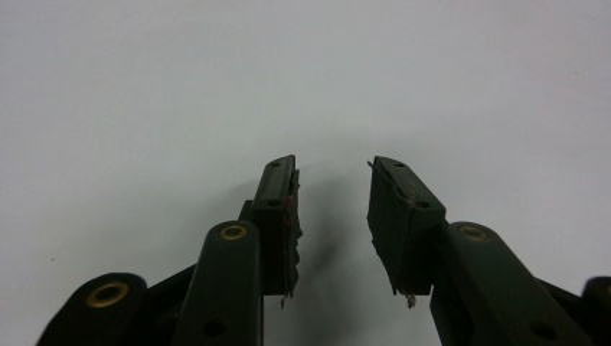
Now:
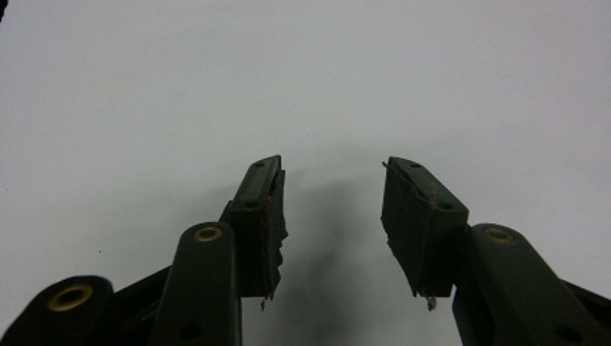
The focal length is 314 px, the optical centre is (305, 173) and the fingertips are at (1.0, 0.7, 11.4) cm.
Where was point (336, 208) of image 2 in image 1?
[331, 206]
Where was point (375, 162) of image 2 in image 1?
[364, 159]
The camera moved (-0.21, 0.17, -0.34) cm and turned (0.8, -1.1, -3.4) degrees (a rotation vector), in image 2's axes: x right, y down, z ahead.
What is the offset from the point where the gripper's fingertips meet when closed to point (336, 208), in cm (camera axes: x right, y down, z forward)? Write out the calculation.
Match in image 1: (331, 206)
Lens distortion: small
Corrected for the turn = (331, 206) rotated by (-0.8, 1.1, 3.4) degrees = (335, 212)
Parallax in y = 212 - 208 = 4 px, too small to triangulate
Depth ~ 13.5 cm
Right of the camera = (x - centre x) * depth / focal length = (336 - 305) * 13.5 / 314 = 1.3 cm
Down from the camera = (y - centre y) * depth / focal length = (208 - 173) * 13.5 / 314 = 1.5 cm
From the fingertips = (right, down, depth) - fingertips = (1.3, 1.5, 13.5) - (1.0, 0.7, 11.4) = (0.3, 0.8, 2.1) cm
If I closed now, would that point be between the fingertips? no
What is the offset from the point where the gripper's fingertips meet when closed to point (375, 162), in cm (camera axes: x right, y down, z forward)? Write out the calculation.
Match in image 1: (364, 159)
Lens distortion: small
Corrected for the turn = (364, 159) rotated by (-0.8, 1.1, 3.4) degrees = (371, 167)
Parallax in y = 167 - 162 = 5 px, too small to triangulate
Depth ~ 14.5 cm
Right of the camera = (x - centre x) * depth / focal length = (375 - 305) * 14.5 / 314 = 3.2 cm
Down from the camera = (y - centre y) * depth / focal length = (162 - 173) * 14.5 / 314 = -0.5 cm
From the fingertips = (right, down, depth) - fingertips = (3.2, -0.5, 14.5) - (1.0, 0.7, 11.4) = (2.2, -1.2, 3.1) cm
If I closed now, would that point be between the fingertips? no
